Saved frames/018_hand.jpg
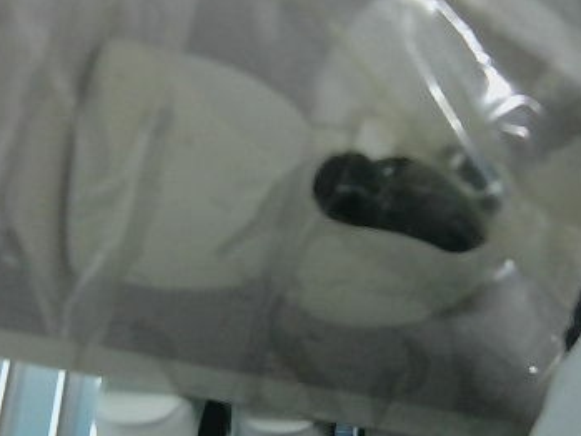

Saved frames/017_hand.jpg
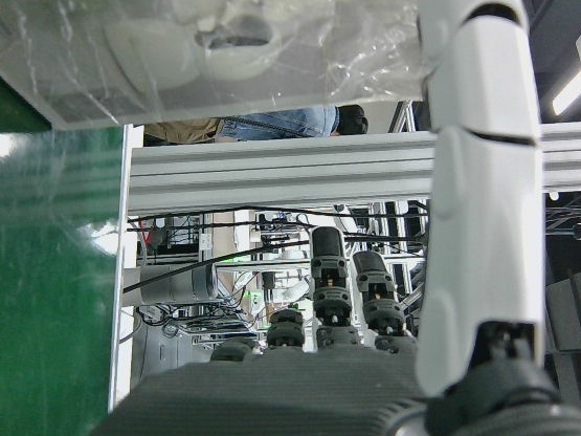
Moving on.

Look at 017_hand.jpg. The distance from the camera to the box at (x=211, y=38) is 176 mm.
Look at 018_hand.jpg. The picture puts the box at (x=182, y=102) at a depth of 117 mm.
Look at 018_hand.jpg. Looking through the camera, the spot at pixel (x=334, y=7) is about 113 mm away.
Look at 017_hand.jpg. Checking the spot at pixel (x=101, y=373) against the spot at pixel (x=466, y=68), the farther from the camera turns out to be the spot at pixel (x=101, y=373).
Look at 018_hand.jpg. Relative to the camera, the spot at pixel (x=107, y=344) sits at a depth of 142 mm.
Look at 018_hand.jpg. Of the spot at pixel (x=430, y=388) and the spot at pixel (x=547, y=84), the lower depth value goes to the spot at pixel (x=547, y=84).
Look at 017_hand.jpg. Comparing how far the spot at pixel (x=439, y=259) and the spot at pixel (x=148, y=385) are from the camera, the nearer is the spot at pixel (x=439, y=259).
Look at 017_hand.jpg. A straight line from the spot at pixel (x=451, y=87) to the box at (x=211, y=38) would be 121 mm long.
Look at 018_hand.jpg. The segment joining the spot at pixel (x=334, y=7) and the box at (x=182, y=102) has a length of 26 mm.
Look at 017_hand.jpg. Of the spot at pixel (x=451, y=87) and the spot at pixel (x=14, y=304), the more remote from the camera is the spot at pixel (x=14, y=304).
